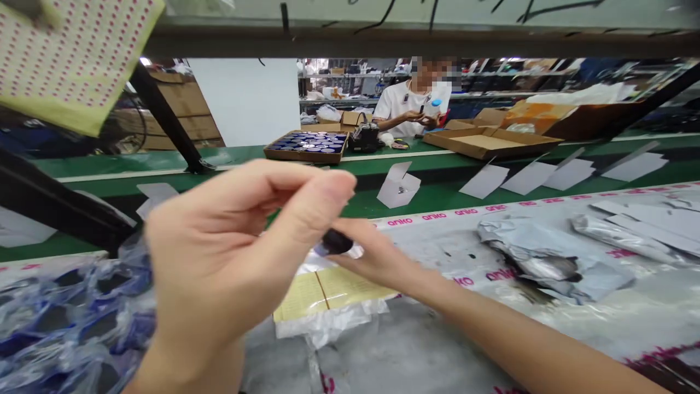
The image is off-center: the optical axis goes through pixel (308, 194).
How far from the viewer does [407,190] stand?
0.461 metres

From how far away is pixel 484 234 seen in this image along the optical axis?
0.354m

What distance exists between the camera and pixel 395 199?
0.451 meters

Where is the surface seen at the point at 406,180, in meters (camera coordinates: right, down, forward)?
(0.264, -0.050, 0.461)

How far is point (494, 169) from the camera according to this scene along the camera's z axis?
0.486 meters

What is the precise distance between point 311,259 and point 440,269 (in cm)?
24.4

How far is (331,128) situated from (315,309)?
77.94 inches

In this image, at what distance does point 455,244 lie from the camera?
36.3 centimetres

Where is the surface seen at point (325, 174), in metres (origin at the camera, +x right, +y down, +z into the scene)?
(0.007, -0.011, 0.067)

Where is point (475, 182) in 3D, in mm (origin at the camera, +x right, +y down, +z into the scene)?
(492, -49, 500)

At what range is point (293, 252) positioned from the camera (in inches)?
2.45

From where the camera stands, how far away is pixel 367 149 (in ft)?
2.610

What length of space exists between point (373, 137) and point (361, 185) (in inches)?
11.41

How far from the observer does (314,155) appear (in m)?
0.673

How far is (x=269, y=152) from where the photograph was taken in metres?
0.714
